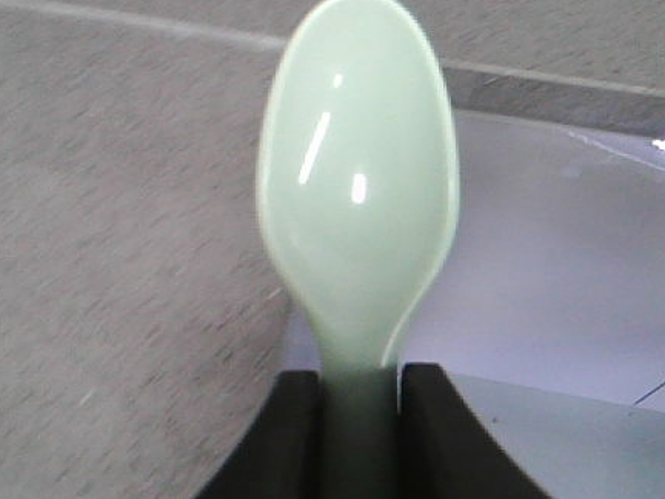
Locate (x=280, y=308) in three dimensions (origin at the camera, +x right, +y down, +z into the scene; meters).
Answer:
(-0.027, 0.031, 0.398)

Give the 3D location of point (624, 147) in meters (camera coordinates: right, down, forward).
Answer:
(0.179, -0.063, 0.462)

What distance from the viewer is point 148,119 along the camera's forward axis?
0.451 m

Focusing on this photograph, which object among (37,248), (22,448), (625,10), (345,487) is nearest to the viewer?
(345,487)

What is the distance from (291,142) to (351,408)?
0.043 metres

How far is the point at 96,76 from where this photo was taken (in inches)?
18.36

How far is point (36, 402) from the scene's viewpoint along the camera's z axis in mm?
379

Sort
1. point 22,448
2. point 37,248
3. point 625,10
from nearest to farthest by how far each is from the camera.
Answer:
point 22,448
point 37,248
point 625,10

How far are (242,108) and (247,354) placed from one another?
0.153 m

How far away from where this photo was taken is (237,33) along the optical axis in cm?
47.8

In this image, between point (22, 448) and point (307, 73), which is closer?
point (307, 73)

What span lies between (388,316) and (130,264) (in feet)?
1.029

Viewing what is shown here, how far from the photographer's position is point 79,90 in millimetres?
462

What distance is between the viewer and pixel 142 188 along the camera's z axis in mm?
430

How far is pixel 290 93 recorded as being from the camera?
0.122m

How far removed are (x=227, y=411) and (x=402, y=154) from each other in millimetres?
279

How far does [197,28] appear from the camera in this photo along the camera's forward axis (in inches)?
18.91

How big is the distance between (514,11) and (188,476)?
1.104 ft

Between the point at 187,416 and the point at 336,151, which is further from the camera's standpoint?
the point at 187,416

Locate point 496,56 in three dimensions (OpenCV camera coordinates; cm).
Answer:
(10.2, -12.0, 46.6)

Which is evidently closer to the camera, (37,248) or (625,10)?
(37,248)

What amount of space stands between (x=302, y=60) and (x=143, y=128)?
0.345 m

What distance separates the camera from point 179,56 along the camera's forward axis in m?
0.471
